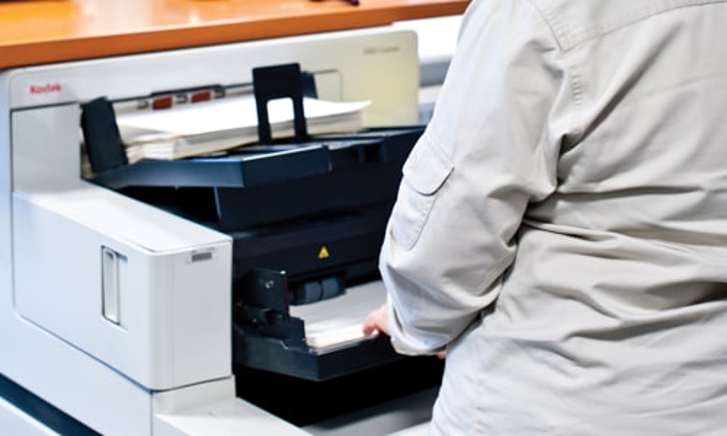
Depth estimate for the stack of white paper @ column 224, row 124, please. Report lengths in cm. 254.2 centimetres.
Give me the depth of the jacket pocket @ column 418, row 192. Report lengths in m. 2.112 metres.
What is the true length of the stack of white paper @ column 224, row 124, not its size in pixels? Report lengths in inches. 12.3 inches.
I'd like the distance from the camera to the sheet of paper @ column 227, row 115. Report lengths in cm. 258.6 centimetres.
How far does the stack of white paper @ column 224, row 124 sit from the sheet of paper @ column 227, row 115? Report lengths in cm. 4.6 centimetres.
